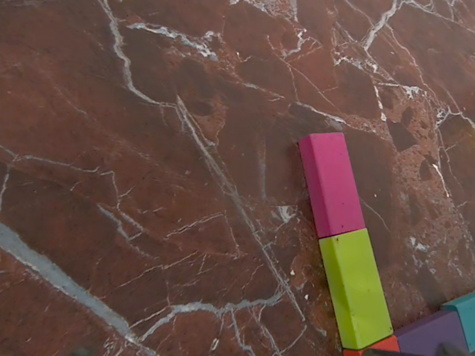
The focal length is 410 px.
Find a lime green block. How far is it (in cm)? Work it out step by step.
Position in the image: (349, 260)
Endpoints: (331, 296), (380, 284)
Span in the image = √((380 − 331)² + (296 − 284)²) = 50 px
True span ≈ 3.1 cm
Depth = focal length × true span ÷ span in the image = 410 × 3.1 ÷ 50 = 25.4 cm
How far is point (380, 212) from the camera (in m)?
0.286
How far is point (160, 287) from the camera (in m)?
0.200
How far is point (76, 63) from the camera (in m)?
0.212
